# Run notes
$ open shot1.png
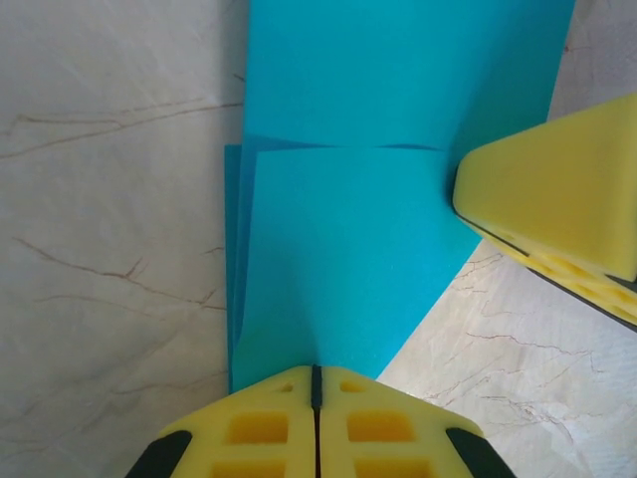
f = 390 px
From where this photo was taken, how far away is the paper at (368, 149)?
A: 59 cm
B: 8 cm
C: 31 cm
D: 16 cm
B
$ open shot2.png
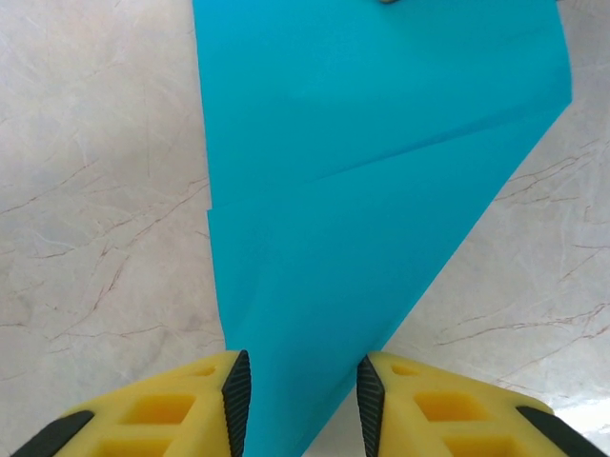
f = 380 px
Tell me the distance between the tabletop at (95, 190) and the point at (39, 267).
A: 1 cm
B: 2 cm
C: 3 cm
C
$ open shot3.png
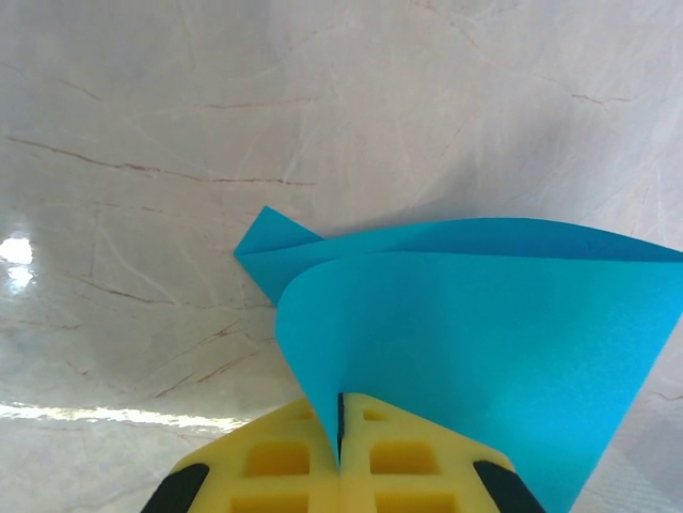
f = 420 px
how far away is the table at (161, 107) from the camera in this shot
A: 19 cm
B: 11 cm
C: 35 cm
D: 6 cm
D
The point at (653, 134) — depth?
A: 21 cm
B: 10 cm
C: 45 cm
B
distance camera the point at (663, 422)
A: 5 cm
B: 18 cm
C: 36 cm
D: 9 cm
B
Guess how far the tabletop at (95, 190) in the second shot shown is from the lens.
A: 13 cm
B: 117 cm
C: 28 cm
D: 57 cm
A
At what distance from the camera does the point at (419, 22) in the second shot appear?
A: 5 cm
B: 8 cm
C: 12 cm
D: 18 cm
C
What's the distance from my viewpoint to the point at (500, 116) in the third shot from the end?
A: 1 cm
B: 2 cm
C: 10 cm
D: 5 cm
C
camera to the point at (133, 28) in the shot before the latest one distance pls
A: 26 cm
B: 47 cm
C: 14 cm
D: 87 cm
C
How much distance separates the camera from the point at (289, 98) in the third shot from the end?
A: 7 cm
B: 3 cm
A
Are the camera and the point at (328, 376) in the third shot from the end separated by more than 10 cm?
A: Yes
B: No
B
